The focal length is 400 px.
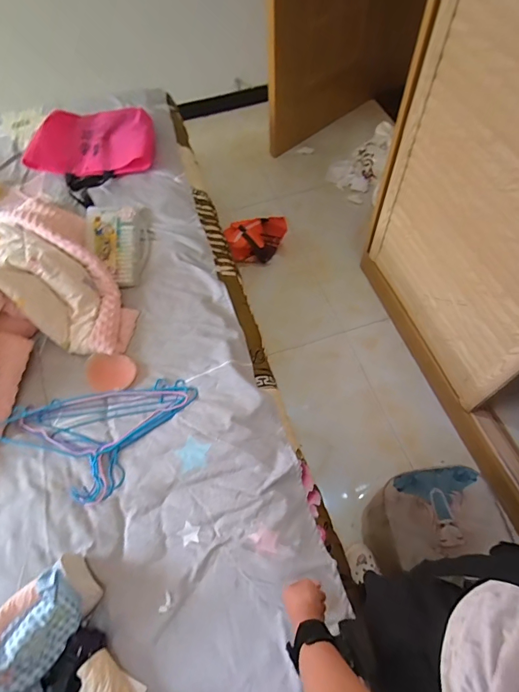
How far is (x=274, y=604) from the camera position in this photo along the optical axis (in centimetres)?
69.6

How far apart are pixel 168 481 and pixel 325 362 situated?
785 mm

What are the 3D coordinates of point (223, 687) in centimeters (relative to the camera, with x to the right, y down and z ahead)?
(-5.8, 54.4, 63.3)

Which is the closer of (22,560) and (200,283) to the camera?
(22,560)

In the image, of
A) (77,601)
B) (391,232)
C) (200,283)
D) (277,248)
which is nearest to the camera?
(77,601)

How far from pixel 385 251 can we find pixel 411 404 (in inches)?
21.02

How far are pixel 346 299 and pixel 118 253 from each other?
2.834 ft

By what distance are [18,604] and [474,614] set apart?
0.667 metres

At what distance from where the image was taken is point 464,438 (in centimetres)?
121.9

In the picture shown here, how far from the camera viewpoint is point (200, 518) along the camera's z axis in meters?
0.778

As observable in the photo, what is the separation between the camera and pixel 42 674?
62.4cm

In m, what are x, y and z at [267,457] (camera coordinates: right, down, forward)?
(0.017, 0.235, 0.837)

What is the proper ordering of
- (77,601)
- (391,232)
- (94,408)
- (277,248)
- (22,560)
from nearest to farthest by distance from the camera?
(77,601) → (22,560) → (94,408) → (391,232) → (277,248)

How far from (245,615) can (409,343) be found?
1023 millimetres

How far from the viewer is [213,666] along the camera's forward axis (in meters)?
0.652

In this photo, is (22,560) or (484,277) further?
(484,277)

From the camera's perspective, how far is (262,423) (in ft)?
2.804

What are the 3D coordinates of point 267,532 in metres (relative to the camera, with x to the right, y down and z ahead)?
(0.016, 0.355, 0.758)

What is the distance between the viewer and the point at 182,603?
2.315 feet

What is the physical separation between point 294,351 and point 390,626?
1051 mm

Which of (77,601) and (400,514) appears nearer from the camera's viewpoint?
(77,601)

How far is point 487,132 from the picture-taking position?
84.1 centimetres

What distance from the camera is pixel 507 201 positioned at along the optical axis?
0.837m
